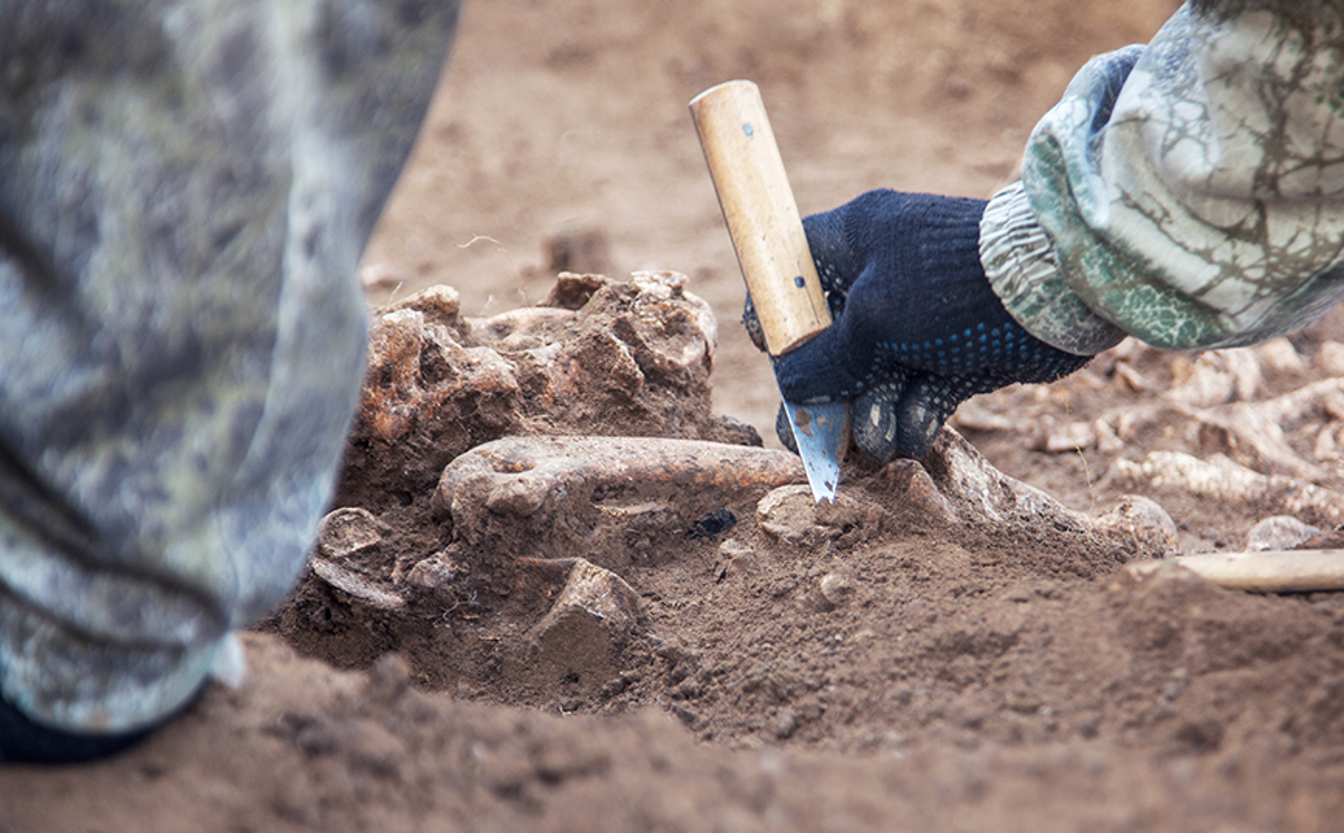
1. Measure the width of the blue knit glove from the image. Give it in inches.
4.4 inches.
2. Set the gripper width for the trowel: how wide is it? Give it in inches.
1.2 inches.
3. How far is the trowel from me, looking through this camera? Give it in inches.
23.7 inches.
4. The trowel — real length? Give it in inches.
7.3 inches.
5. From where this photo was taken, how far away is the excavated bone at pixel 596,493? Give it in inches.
24.5 inches.
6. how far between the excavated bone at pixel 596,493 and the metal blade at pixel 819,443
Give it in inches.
4.0 inches.
